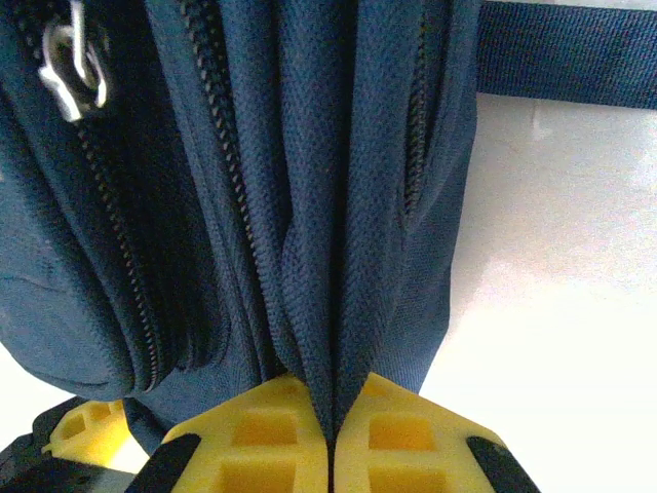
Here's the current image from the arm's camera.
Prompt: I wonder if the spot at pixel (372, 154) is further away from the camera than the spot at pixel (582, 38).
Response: no

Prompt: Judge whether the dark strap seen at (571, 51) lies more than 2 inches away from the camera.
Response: yes

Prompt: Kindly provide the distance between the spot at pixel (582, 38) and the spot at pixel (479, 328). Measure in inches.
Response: 4.1 inches

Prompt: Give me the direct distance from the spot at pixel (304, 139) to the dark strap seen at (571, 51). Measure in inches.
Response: 3.8 inches

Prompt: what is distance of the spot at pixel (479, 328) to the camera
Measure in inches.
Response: 6.3 inches

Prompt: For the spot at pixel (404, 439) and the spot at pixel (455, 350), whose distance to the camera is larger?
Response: the spot at pixel (455, 350)

